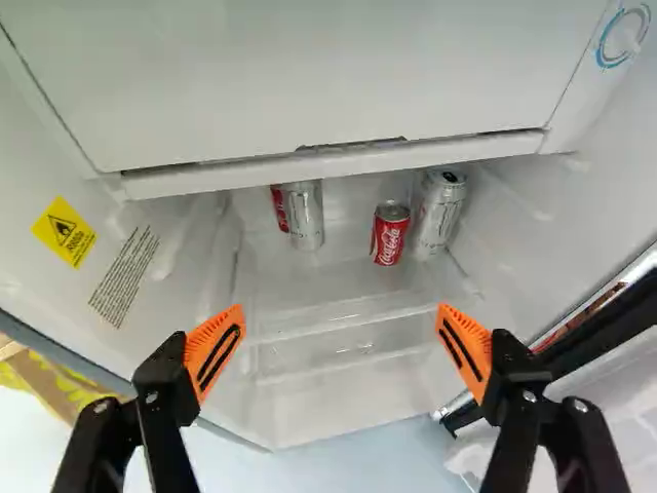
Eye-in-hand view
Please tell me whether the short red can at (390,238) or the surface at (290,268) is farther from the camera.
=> The surface at (290,268).
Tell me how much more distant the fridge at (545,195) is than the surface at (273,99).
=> 11.8 cm.
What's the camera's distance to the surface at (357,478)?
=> 53.4 cm.
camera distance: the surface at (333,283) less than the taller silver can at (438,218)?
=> No.
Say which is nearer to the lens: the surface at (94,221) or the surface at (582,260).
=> The surface at (94,221).
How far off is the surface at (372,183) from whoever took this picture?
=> 50.4 cm.
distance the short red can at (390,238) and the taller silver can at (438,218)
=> 7.7 cm.
